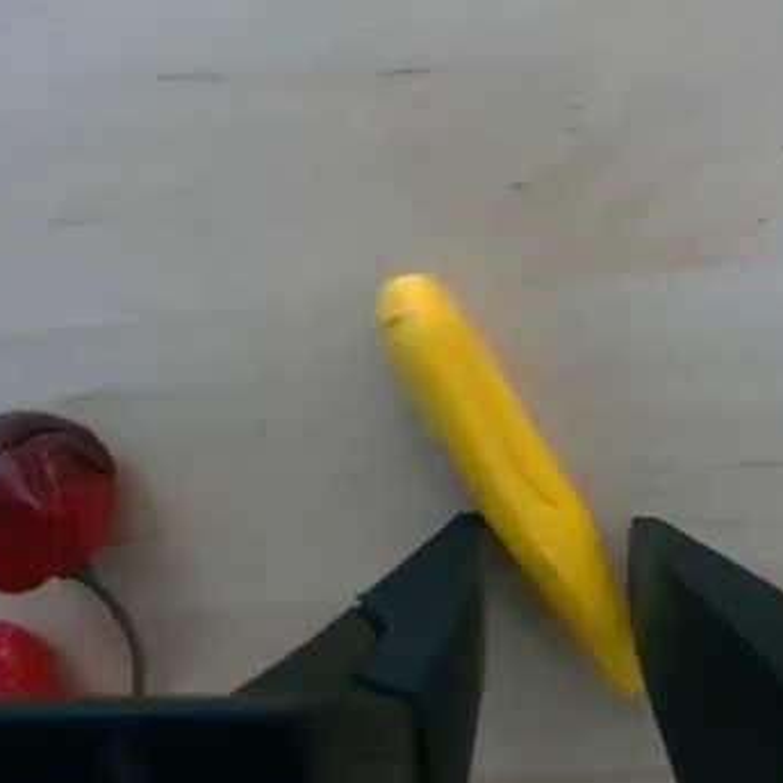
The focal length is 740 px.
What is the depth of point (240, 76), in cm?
10.2
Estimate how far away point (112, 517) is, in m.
0.111
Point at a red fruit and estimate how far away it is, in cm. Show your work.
Location: (26, 476)
Opposite edges: (26, 413), (26, 590)
Span in pixels = 590 - 413 = 177 px
True span ≈ 2.3 cm
Depth = focal length × true span / span in pixels = 740 × 2.3 / 177 = 9.6 cm
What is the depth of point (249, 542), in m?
0.110
